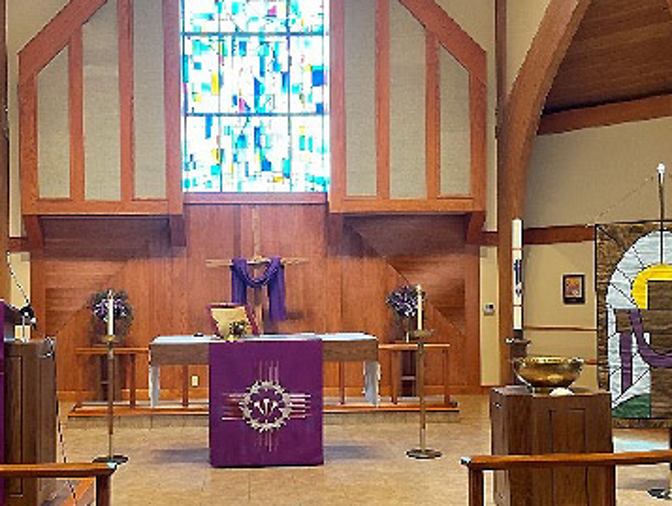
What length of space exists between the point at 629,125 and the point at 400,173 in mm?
2801

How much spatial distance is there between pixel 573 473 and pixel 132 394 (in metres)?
5.78

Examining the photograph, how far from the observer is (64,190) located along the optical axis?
11.0 metres

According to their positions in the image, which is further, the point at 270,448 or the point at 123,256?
the point at 123,256

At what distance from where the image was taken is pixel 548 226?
12031 millimetres

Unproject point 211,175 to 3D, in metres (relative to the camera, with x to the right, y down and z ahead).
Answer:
(-1.61, -1.00, 11.74)

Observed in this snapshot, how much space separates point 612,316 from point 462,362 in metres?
4.80

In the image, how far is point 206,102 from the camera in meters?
11.7

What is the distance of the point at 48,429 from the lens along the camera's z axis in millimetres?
5302

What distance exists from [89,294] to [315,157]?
3415 millimetres

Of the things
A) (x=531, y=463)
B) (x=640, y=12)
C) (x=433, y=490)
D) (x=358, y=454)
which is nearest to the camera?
(x=531, y=463)

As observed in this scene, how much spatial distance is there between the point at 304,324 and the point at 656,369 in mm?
5408

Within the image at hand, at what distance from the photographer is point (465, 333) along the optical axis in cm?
1198

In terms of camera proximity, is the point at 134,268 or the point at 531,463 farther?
the point at 134,268

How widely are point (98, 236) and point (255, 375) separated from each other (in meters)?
4.64

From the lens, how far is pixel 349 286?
11.8m

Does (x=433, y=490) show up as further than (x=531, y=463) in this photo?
Yes

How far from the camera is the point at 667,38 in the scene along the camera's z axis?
1050 cm

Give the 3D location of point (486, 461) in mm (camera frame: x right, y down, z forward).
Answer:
(669, 934, 4082)

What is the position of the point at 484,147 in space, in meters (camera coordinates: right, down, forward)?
(1.86, -1.32, 11.72)

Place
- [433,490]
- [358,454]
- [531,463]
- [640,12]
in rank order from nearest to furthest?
[531,463], [433,490], [358,454], [640,12]

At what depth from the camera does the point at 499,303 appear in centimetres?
1197

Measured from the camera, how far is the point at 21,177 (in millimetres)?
10967
